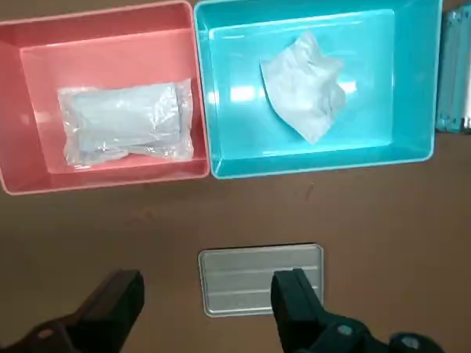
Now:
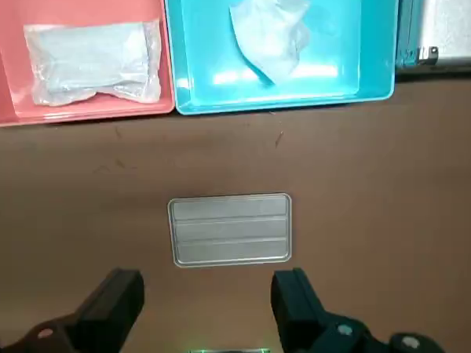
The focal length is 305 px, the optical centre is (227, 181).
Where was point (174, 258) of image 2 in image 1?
[204, 307]
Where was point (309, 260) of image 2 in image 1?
[341, 308]
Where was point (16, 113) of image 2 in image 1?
[49, 173]
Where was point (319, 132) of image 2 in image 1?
[352, 184]
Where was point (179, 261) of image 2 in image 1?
[209, 310]
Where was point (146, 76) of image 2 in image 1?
[178, 136]
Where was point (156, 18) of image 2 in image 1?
[188, 77]
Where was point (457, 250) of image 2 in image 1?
out of view
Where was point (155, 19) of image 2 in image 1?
[187, 78]
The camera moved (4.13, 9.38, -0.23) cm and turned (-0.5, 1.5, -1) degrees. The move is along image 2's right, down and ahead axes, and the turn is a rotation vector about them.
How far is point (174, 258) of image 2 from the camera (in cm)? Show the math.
Same point in image 1: (204, 307)
Lens distortion: small
Without the rotation = (204, 307) rotated by (0.5, -1.5, 1) degrees = (194, 304)
Parallax in y = 304 - 258 = 46 px
Pixels from centre = 304 - 181 = 123 px
Depth = (focal length * move down - pixels from centre * move ahead) / parallax = (305 * 9.38 - 123 * (-0.23)) / 46 = (2860.9 - (-28.29)) / 46 = 2889.19 / 46 = 62.8 cm
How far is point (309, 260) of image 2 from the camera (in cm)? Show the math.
Same point in image 1: (341, 308)
Lens distortion: small
Without the rotation = (341, 308) rotated by (0.5, -1.5, 1) degrees = (329, 306)
Parallax in y = 306 - 260 = 46 px
Pixels from centre = 306 - 181 = 125 px
Depth = (focal length * move down - pixels from centre * move ahead) / parallax = (305 * 9.38 - 125 * (-0.23)) / 46 = (2860.9 - (-28.75)) / 46 = 2889.65 / 46 = 62.8 cm
